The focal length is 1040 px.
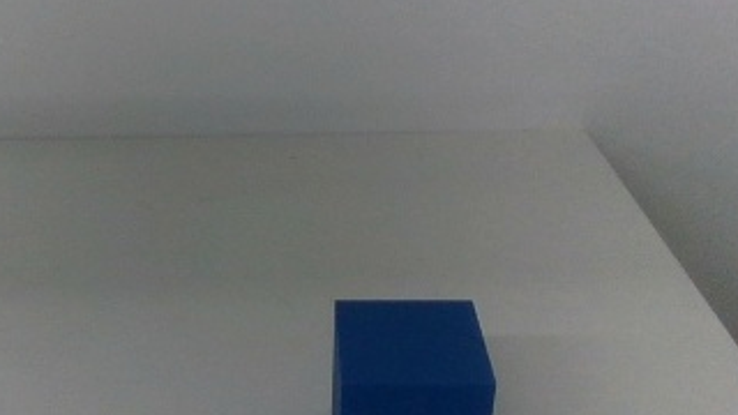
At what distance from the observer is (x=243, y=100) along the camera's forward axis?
641 mm

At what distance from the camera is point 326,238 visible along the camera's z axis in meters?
0.54

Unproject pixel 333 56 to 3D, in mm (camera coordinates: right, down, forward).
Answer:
(-22, -91, 634)

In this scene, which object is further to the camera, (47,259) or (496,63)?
(496,63)

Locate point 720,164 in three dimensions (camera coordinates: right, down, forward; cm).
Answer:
(22.1, -2.6, 69.6)

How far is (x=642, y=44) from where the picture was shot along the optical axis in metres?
0.65

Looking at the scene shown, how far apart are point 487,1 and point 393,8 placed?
0.180 feet

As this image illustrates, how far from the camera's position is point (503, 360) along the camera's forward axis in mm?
444

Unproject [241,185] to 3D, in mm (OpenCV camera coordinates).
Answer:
(-72, -12, 583)

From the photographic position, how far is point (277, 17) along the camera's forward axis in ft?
2.03

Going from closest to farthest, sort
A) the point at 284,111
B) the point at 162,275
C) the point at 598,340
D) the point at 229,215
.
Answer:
the point at 598,340, the point at 162,275, the point at 229,215, the point at 284,111

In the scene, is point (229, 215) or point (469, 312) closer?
point (469, 312)

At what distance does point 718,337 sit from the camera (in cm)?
46.6

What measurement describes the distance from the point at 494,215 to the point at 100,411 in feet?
0.82

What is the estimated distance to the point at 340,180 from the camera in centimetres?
59.7

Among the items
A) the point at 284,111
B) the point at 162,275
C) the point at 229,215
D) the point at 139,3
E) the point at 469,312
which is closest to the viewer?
the point at 469,312

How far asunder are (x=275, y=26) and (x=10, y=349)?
0.27 meters

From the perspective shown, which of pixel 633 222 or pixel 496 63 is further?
pixel 496 63

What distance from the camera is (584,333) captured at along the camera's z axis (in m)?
0.47

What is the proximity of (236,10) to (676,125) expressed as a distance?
0.929ft

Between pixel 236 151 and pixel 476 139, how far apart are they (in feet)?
0.49

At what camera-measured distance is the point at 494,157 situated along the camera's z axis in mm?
634

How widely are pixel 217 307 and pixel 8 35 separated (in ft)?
0.81
